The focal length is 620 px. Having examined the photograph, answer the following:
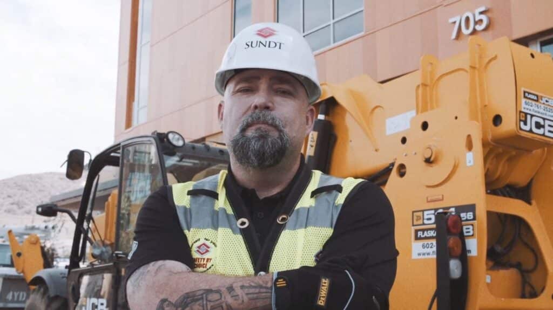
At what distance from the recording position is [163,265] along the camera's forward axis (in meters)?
2.07

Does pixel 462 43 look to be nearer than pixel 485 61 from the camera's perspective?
No

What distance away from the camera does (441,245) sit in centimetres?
319

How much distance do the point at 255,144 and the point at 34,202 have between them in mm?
57915

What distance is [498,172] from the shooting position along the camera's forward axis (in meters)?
3.63

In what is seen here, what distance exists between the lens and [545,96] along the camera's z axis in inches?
140

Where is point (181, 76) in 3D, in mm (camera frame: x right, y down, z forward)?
(-2284, -1889, 14828)

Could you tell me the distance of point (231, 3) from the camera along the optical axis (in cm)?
1359

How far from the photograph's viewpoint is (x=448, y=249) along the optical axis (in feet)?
10.3

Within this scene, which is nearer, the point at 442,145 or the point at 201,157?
the point at 442,145

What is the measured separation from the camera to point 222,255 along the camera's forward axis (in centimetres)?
209

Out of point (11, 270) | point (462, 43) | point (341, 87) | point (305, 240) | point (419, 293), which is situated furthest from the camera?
point (11, 270)

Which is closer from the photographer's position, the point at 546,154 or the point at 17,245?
the point at 546,154

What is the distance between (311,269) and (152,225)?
62 cm

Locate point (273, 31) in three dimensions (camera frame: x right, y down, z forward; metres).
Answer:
(-0.01, -0.49, 2.45)

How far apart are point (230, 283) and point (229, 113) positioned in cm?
72

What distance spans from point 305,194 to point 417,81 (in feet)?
6.39

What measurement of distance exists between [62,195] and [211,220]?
20.4 metres

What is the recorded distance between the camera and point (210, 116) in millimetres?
13461

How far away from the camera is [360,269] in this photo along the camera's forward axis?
1974mm

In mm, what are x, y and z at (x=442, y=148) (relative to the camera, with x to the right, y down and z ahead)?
(918, -36, 3432)

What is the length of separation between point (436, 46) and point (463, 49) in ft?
2.12

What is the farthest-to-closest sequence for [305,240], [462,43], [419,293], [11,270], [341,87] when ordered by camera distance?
[11,270] > [462,43] > [341,87] > [419,293] > [305,240]
